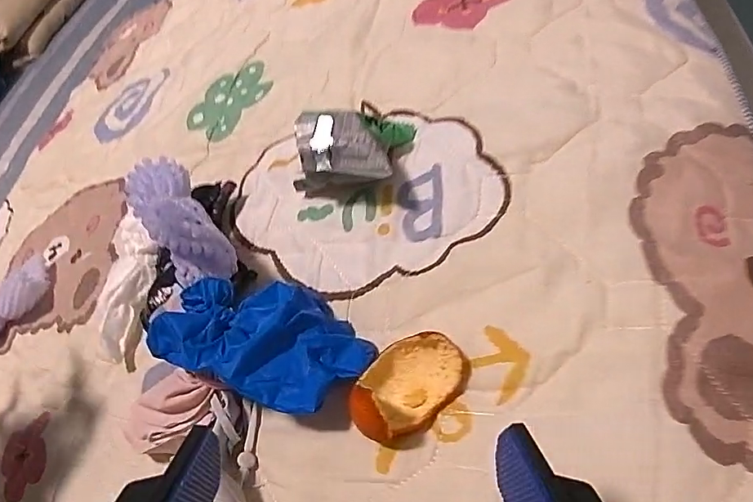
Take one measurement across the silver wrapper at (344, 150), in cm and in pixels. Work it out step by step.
True span ≈ 5.6 cm
Opposite edges: (297, 151), (391, 150)
Span in pixels = sqrt((391 - 297)^2 + (151 - 150)^2) = 94 px
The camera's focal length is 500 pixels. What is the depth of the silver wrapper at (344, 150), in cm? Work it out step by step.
Distance = focal length * true span / span in pixels = 500 * 5.6 / 94 = 29.8 cm
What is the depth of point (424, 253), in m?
0.268
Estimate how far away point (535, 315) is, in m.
0.223
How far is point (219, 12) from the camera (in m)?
0.543
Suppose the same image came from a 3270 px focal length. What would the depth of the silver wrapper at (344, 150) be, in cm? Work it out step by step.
Distance = focal length * true span / span in pixels = 3270 * 5.6 / 94 = 194.8 cm
